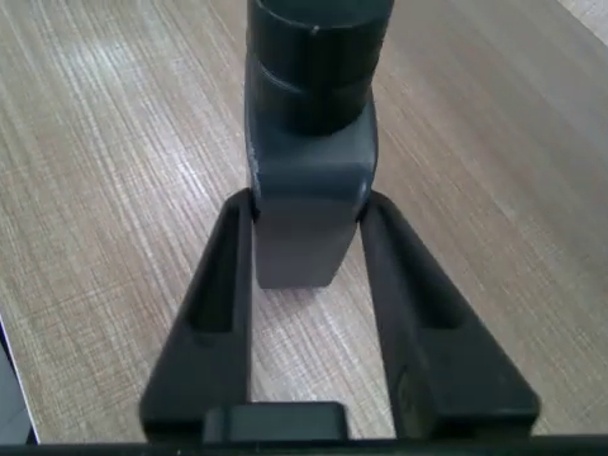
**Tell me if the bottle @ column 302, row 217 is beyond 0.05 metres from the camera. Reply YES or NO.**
YES

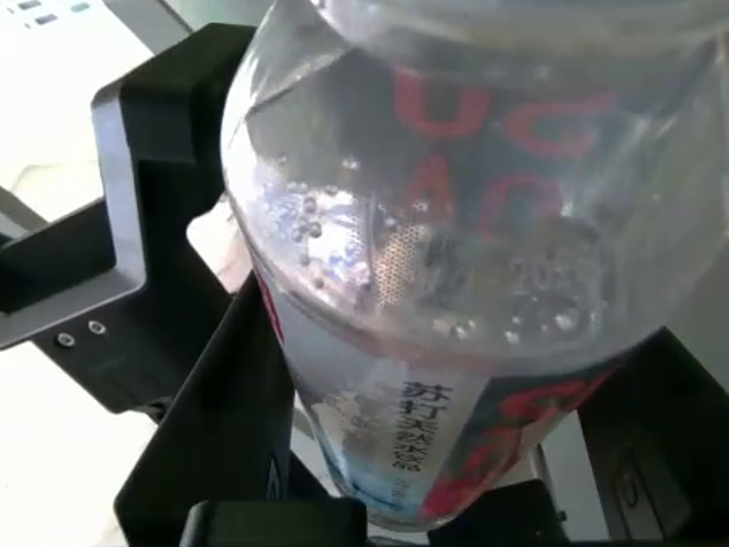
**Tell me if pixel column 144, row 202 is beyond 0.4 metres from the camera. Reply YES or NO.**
NO

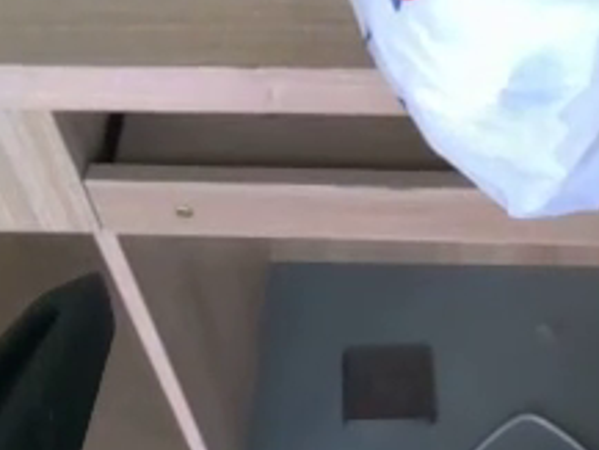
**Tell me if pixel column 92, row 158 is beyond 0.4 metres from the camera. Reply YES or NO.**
YES

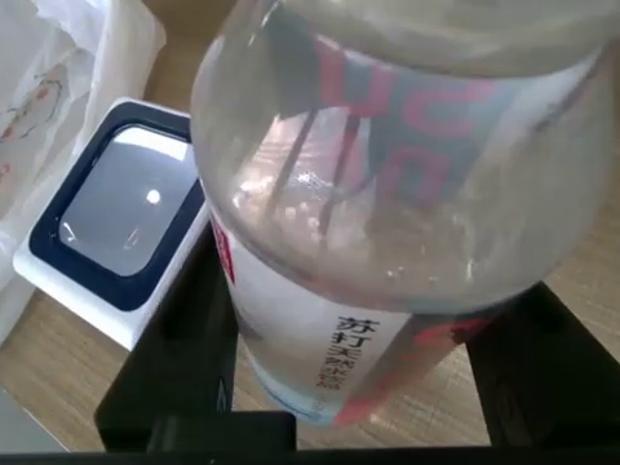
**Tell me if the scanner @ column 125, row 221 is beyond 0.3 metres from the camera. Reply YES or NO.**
NO

